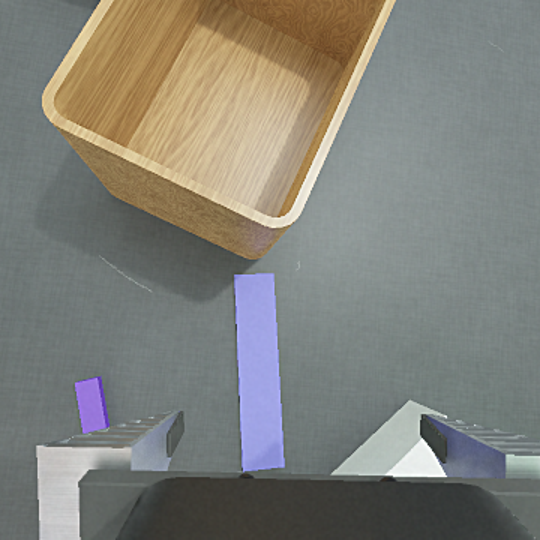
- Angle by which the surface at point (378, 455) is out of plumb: 0 degrees
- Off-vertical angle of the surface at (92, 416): 90 degrees
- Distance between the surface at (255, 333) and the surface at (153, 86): 18.4 cm
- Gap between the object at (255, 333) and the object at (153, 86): 1.1 cm
